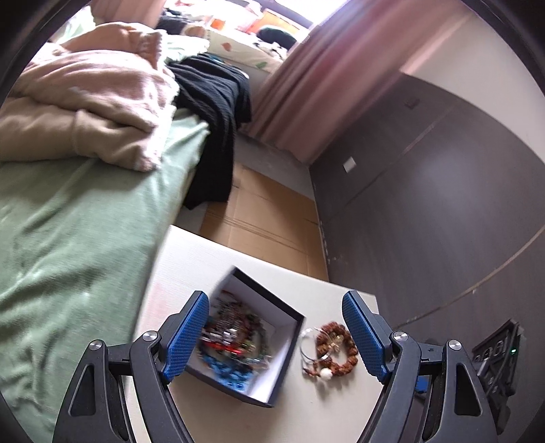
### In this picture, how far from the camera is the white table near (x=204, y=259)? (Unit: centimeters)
26.1 cm

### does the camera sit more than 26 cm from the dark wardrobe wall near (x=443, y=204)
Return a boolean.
true

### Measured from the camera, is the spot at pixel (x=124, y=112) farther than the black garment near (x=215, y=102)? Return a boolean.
false

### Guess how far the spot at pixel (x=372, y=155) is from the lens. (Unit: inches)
41.7 in

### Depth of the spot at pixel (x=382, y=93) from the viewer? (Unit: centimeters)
107.1 cm

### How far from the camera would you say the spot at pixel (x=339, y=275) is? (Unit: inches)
39.6 in

